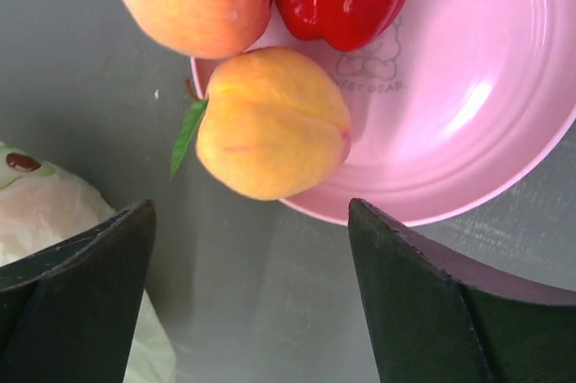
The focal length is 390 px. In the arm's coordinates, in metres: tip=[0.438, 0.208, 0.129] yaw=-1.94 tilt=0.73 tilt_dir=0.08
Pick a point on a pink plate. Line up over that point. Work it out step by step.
Pink plate: pixel (480, 112)
Spot straight below the gripper: (277, 183)
Error right in the image ≈ 0.090 m
Error up in the image ≈ 0.030 m
Image right, in the arm's axes = (cos(yaw), sin(yaw)) = (cos(-1.94), sin(-1.94)) = (-0.361, -0.933)
Image up, in the arm's axes = (-sin(yaw), cos(yaw)) = (0.933, -0.361)
Move = error right × image right + error up × image up = 0.090 × (-0.361, -0.933) + 0.030 × (0.933, -0.361) = (-0.004, -0.095) m
New position = tip + move = (0.438, 0.208) + (-0.004, -0.095) = (0.434, 0.113) m
Length of the move = √((-0.004)² + (-0.095)²) = 0.095 m
Lined up before moving (within 0.02 m)? 0.095 ≥ 0.02, so no
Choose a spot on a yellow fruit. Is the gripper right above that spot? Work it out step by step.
Yellow fruit: pixel (274, 123)
Spot straight below the gripper: (277, 183)
Error right in the image ≈ -0.001 m
Error up in the image ≈ 0.028 m
Image right, in the arm's axes = (cos(yaw), sin(yaw)) = (cos(-1.94), sin(-1.94)) = (-0.361, -0.933)
Image up, in the arm's axes = (-sin(yaw), cos(yaw)) = (0.933, -0.361)
Move = error right × image right + error up × image up = -0.001 × (-0.361, -0.933) + 0.028 × (0.933, -0.361) = (0.026, -0.009) m
New position = tip + move = (0.438, 0.208) + (0.026, -0.009) = (0.464, 0.199) m
Length of the move = √(0.026² + (-0.009)²) = 0.028 m
Lined up (within 0.02 m)? 0.028 ≥ 0.02, so no
